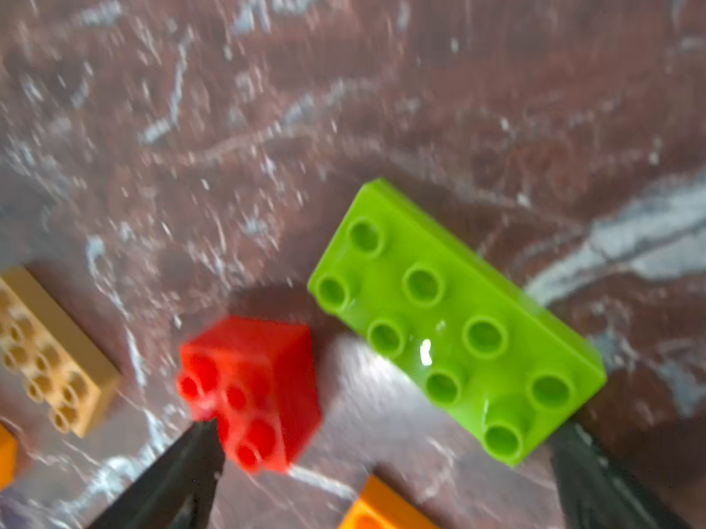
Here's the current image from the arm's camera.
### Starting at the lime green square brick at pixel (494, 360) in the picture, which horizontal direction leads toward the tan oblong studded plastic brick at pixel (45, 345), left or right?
Left

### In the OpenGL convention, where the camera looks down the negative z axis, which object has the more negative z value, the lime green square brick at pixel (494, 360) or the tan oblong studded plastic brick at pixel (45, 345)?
The tan oblong studded plastic brick

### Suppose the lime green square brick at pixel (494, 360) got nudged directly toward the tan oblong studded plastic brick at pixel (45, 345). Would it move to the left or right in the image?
Left

